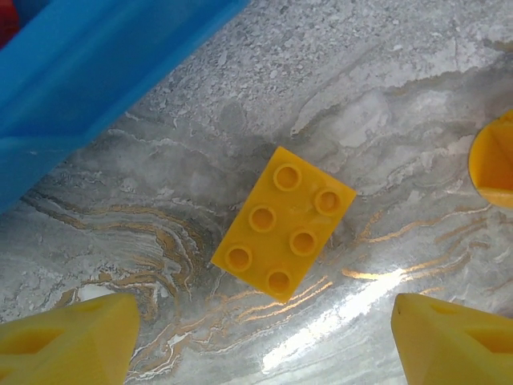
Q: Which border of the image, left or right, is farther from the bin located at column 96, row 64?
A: right
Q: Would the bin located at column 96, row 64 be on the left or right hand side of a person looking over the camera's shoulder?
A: left
